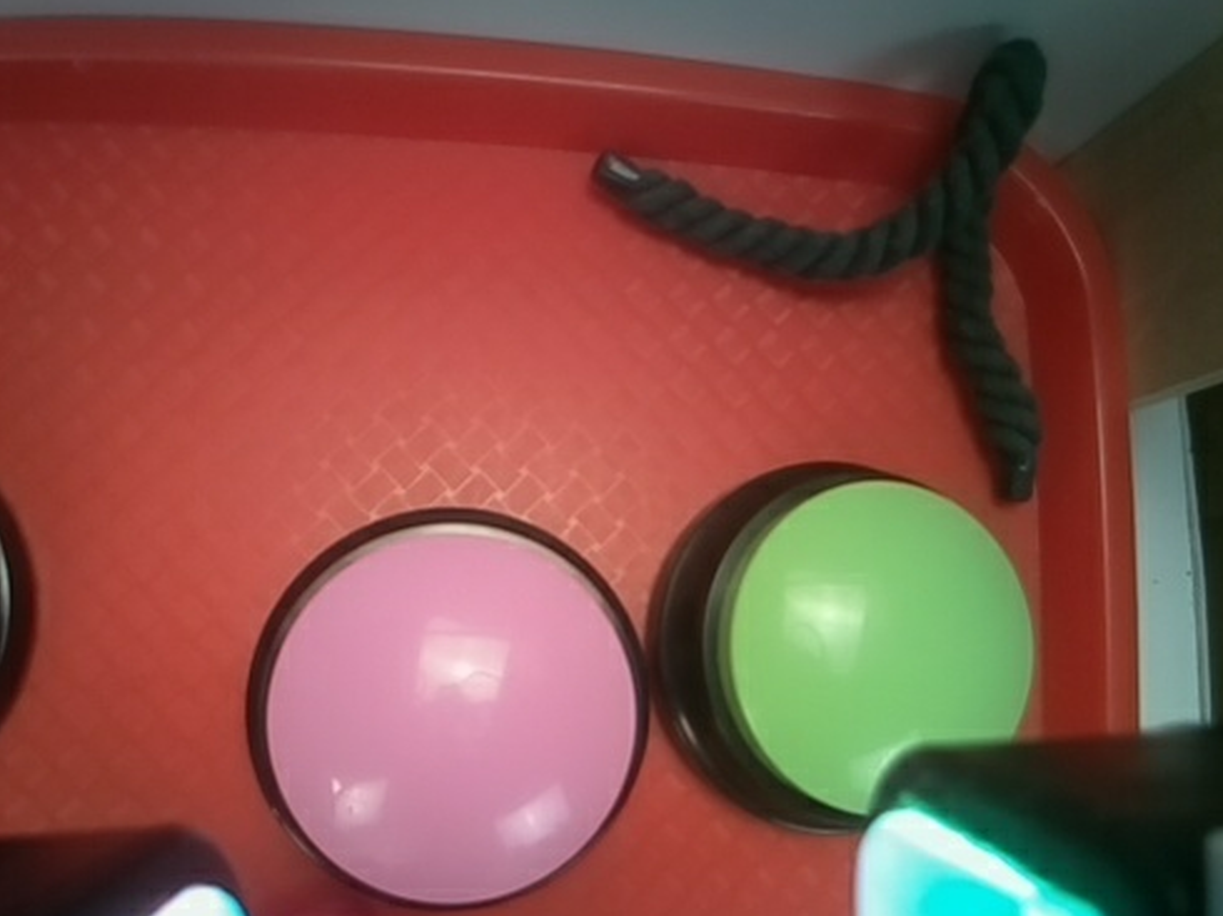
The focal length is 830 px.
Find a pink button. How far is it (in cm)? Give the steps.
Pixel: (450, 712)
Edge pixels: (321, 855), (574, 560)
Size in pixels = √((574 - 321)² + (855 - 560)²) = 389 px
True size ≈ 7.6 cm
Depth = focal length × true size / size in pixels = 830 × 7.6 / 389 = 16.2 cm
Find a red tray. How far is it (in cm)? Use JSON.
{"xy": [240, 293], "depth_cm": 19.4}
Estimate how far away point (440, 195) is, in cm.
20.4
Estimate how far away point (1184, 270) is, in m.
0.186
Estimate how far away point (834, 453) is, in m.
0.213
